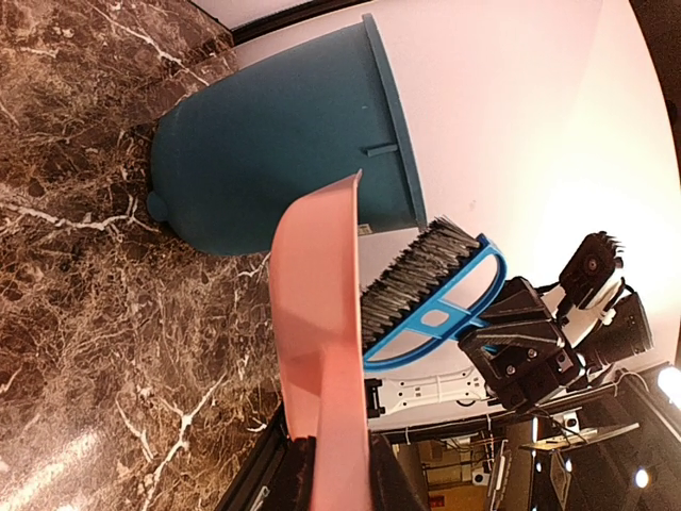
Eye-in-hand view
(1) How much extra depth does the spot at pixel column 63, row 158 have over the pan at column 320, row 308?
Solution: approx. 12.4 cm
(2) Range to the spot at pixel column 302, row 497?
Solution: approx. 6.4 cm
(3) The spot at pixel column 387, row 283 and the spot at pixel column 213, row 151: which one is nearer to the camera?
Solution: the spot at pixel column 387, row 283
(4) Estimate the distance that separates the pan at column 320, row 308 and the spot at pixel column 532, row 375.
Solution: approx. 20.5 cm
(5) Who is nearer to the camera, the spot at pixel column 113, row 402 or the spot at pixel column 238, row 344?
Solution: the spot at pixel column 113, row 402
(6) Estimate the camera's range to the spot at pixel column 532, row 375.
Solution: approx. 23.7 cm
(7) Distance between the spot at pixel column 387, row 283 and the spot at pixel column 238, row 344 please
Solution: approx. 37.3 cm
